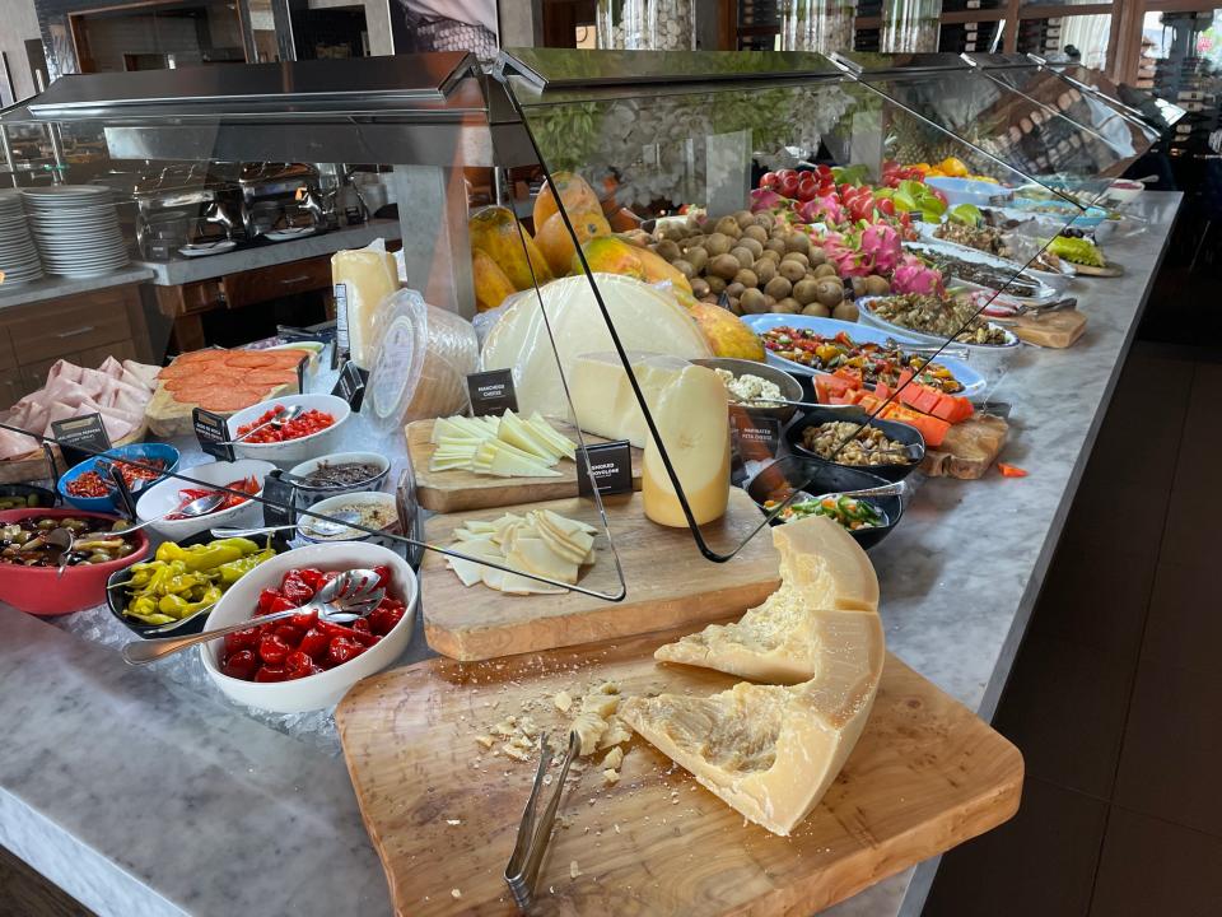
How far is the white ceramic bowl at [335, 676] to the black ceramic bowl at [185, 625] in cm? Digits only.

18

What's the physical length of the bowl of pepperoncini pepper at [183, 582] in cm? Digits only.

19

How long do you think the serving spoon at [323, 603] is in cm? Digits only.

26

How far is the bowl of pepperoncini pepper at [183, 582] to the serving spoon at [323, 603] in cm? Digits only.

17

